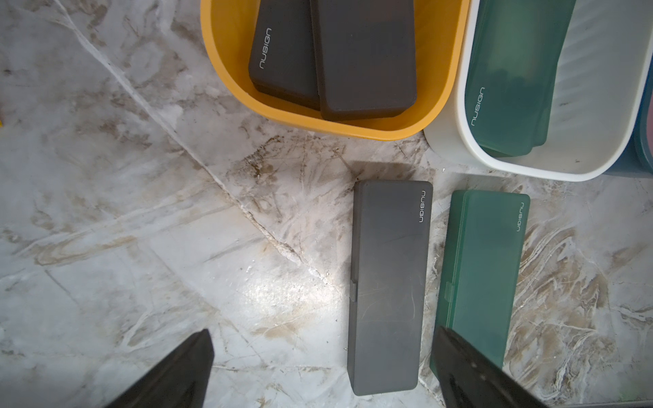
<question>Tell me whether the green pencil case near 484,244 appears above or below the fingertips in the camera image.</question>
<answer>Above.</answer>
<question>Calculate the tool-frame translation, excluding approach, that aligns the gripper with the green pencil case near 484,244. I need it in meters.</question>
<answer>Right: 0.157 m, down: 0.039 m.</answer>
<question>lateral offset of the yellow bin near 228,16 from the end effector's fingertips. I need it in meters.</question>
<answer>Left: 0.060 m.</answer>
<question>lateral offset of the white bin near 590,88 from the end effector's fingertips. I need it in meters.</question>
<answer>Right: 0.242 m.</answer>
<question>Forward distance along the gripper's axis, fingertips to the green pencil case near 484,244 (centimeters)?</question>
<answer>12.4 cm.</answer>
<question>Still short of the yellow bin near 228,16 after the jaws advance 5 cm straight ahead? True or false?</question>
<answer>True.</answer>
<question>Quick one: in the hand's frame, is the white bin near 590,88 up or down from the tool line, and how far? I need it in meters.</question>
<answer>Up: 0.088 m.</answer>
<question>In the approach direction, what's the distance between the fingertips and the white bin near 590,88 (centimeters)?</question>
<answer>17.0 cm.</answer>
